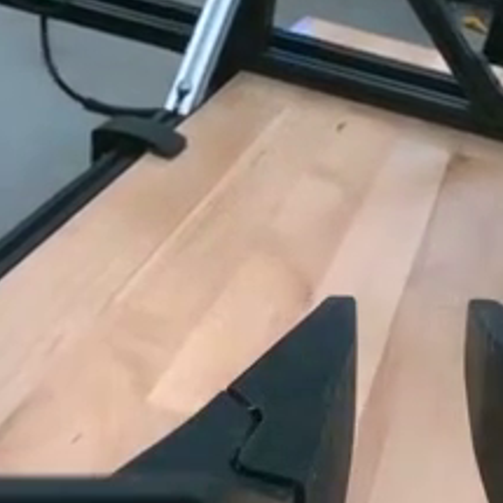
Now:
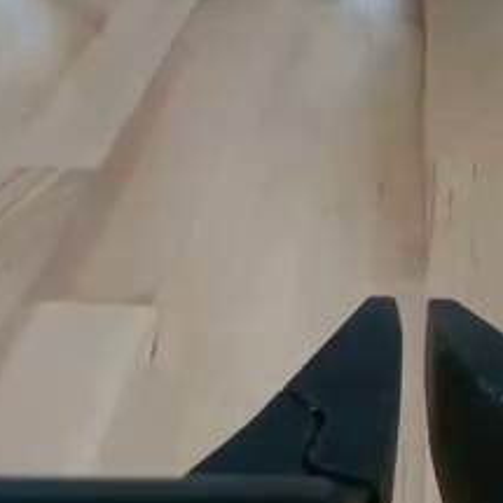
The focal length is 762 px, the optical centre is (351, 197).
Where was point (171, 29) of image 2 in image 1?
[380, 321]
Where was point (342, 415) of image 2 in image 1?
on the gripper
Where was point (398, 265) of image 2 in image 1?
out of view
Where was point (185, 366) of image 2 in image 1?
out of view
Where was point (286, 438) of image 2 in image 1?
on the gripper
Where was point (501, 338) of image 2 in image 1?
on the gripper
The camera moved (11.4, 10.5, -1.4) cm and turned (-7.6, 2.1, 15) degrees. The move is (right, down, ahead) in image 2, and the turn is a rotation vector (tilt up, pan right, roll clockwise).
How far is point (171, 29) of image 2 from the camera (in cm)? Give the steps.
In image 1: (380, 321)
Lens distortion: small
Without the rotation = (380, 321) rotated by (7.6, -2.1, -15) degrees = (370, 212)
Parallax in x = 370 - 171 = 199 px
Pixels from centre = 370 - 351 = 19 px
Depth = (focal length × move right - pixels from centre × move ahead) / parallax = (762 × 11.4 - 19 × (-1.4)) / 199 = (8686.8 - (-26.6)) / 199 = 8713.4 / 199 = 43.8 cm
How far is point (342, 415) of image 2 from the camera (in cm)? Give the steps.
In image 1: it moves with the camera, so can't triangulate
Estimated depth ≈ 6.9 cm
